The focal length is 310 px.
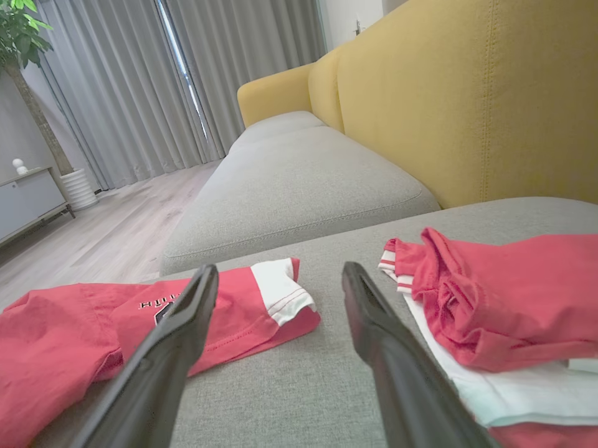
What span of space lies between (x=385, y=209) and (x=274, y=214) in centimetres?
20.0

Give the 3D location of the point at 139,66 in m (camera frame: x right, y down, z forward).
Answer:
(-1.670, -1.646, 3.192)

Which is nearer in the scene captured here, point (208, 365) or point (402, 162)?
point (208, 365)

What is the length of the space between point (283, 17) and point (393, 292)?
3.56 m

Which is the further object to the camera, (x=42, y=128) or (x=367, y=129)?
(x=42, y=128)

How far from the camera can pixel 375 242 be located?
0.36m

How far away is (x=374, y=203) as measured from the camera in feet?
1.84

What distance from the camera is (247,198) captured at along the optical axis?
0.66 meters

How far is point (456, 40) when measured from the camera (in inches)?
19.41

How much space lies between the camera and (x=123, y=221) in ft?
7.03

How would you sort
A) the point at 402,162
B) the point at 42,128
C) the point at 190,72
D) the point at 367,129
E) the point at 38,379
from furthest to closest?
the point at 190,72 > the point at 42,128 > the point at 367,129 > the point at 402,162 > the point at 38,379

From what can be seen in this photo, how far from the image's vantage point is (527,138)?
476 mm

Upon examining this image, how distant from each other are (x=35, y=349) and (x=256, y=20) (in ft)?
11.77

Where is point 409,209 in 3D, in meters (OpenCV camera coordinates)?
(0.193, -0.025, 0.559)

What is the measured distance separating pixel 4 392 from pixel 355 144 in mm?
931

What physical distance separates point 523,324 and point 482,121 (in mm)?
412

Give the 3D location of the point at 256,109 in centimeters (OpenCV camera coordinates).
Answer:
(-36.6, -96.4, 266.0)

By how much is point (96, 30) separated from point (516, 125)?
12.873 feet

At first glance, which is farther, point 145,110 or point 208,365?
point 145,110

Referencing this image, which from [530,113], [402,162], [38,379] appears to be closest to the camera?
[38,379]

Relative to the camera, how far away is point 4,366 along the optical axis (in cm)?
20.5

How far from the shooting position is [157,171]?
3588 millimetres

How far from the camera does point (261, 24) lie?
10.315 feet
